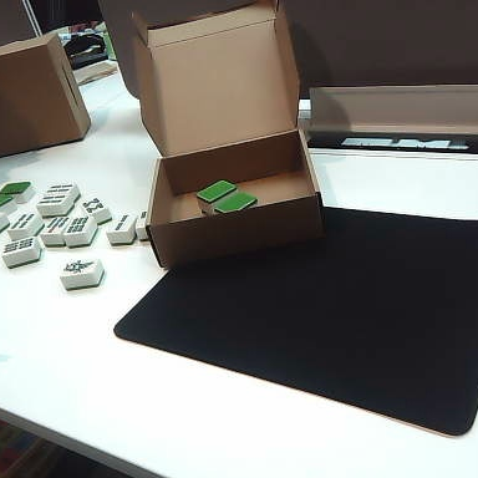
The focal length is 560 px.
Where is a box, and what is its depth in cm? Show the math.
Position in the image: (217, 74)
Endpoints: (154, 141), (296, 124)
Size in pixels = sqrt((296 - 154)^2 + (141 - 124)^2) = 143 px
Actual size ≈ 19.7 cm
Distance from the camera = focal length * actual size / size in pixels = 560 * 19.7 / 143 = 77.1 cm
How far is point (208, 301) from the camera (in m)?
0.608
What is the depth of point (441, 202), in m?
0.668
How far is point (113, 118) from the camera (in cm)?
114.6
